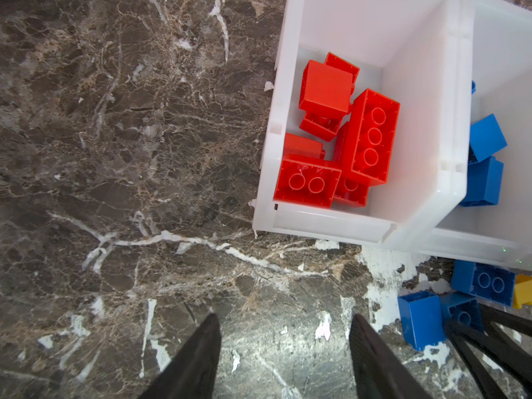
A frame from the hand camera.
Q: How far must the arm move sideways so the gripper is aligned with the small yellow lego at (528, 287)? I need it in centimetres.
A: That's 24.4 cm to the right.
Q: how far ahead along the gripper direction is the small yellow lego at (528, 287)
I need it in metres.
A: Estimated 0.097 m.
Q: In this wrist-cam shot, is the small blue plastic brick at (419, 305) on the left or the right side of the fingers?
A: My answer: right.
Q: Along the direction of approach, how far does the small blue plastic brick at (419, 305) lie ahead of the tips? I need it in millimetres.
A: About 78 mm.
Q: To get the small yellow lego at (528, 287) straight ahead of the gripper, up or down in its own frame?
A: It's down in the gripper's frame.
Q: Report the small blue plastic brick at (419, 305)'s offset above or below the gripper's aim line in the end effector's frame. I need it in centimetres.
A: It's 8.3 cm down in the gripper's frame.
